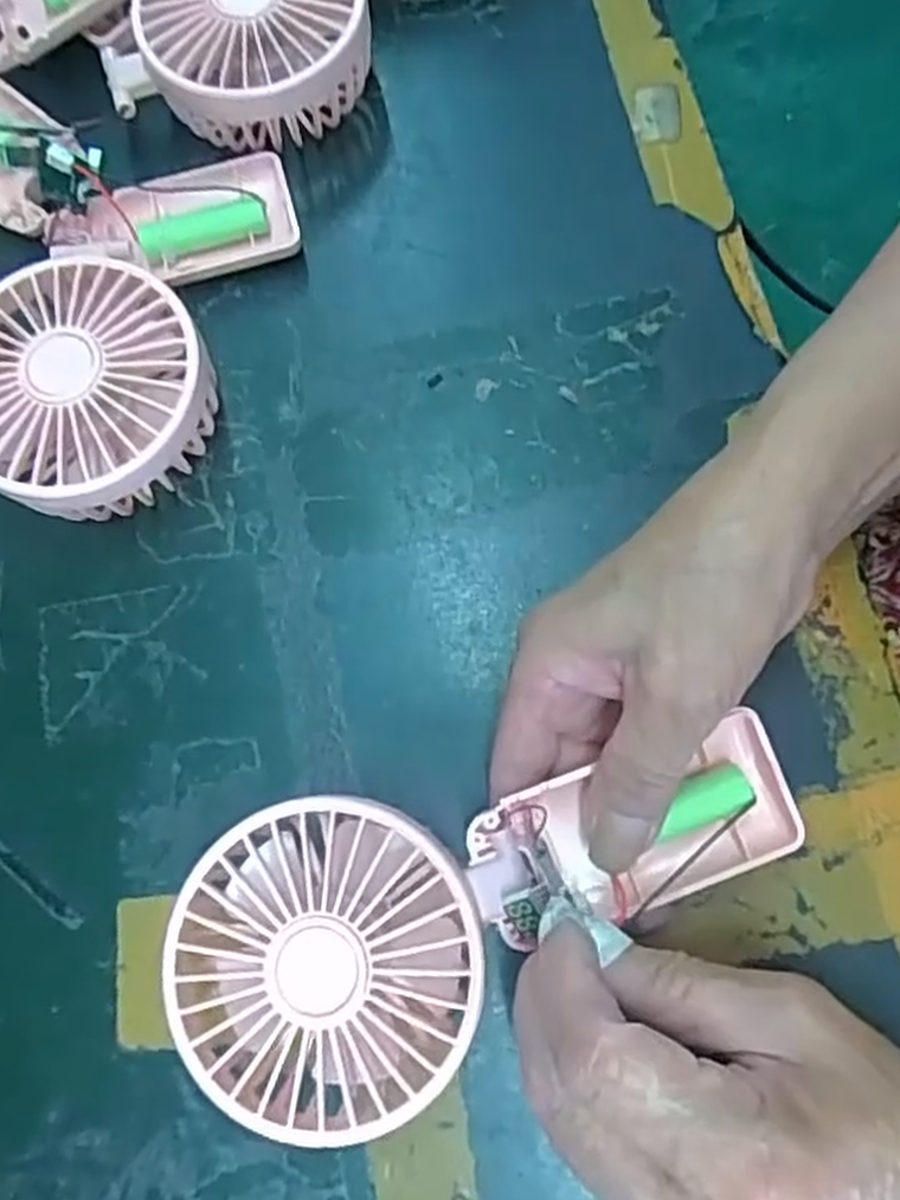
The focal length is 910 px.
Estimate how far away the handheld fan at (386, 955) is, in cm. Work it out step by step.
Opposite edges: (203, 1092), (752, 709)
Real size ~ 19.4 cm
Size in the image = sqrt((752 - 203)**2 + (1092 - 709)**2) = 669 px
Distance = focal length * real size / size in the image = 910 * 19.4 / 669 = 26.4 cm
